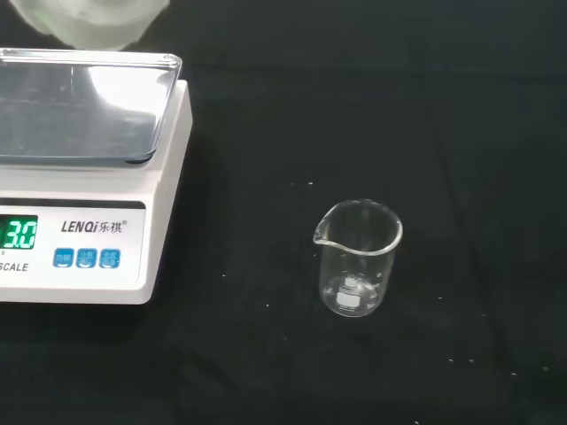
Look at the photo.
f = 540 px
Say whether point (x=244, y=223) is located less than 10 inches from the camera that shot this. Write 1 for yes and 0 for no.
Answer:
0
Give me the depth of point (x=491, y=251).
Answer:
45.4 centimeters.
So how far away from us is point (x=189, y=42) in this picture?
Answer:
67.1 centimeters.
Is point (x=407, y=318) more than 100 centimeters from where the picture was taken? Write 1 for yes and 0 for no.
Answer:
0
